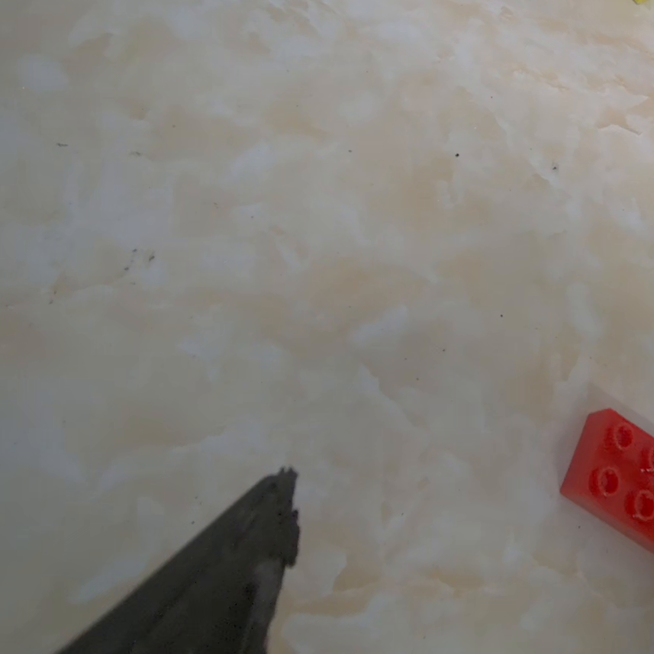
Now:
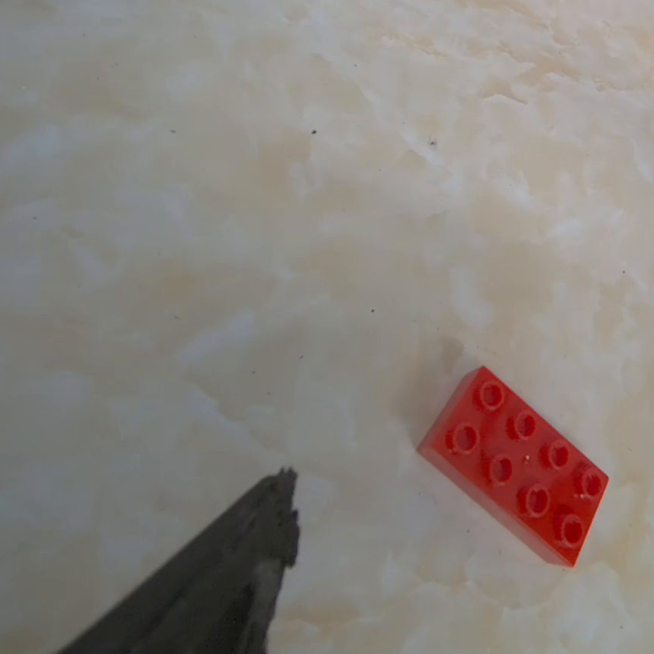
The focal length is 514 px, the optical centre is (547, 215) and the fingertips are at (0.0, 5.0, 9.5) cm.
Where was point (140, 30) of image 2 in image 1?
[328, 66]
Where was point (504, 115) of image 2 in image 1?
[619, 144]
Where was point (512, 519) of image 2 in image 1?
[624, 524]
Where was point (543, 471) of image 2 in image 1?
[646, 477]
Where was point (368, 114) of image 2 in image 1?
[502, 140]
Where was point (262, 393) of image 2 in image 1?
[412, 377]
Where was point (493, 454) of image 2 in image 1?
[599, 462]
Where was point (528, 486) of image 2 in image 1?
[634, 491]
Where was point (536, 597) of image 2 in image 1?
[639, 599]
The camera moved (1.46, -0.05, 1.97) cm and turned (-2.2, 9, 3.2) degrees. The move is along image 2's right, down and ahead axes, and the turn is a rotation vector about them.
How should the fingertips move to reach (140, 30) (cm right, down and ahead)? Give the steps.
Same point in image 1: (328, 66)
Lens distortion: small
With the camera's turn undone = (328, 66) rotated by (2.2, -9, -3.2) degrees = (212, 46)
Shift in x = 212 - 140 = 72 px
Pixels from centre = 212 - 547 = -335 px
Depth = (focal length * move right - pixels from centre * move ahead) / shift = (514 * 1.46 - (-335) * 1.97) / 72 = (750.44 - (-659.95)) / 72 = 1410.39 / 72 = 19.6 cm
Right of the camera ≈ -15.5 cm
Down from the camera ≈ -6.6 cm
From the fingertips = (right, down, depth) - fingertips = (-15.5, -6.6, 19.6) - (0.0, 5.0, 9.5) = (-15.5, -11.6, 10.1) cm
Would closing now pinch that exact spot? no
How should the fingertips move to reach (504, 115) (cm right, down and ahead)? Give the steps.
Same point in image 1: (619, 144)
Lens distortion: small
With the camera's turn undone = (619, 144) rotated by (2.2, -9, -3.2) degrees = (533, 123)
Shift in x = 533 - 504 = 29 px
Pixels from centre = 533 - 547 = -14 px
Depth = (focal length * move right - pixels from centre * move ahead) / shift = (514 * 1.46 - (-14) * 1.97) / 29 = (750.44 - (-27.58)) / 29 = 778.02 / 29 = 26.8 cm
Right of the camera ≈ -2.2 cm
Down from the camera ≈ -4.9 cm
From the fingertips = (right, down, depth) - fingertips = (-2.2, -4.9, 26.8) - (0.0, 5.0, 9.5) = (-2.2, -9.9, 17.3) cm
Would closing now pinch that exact spot? no
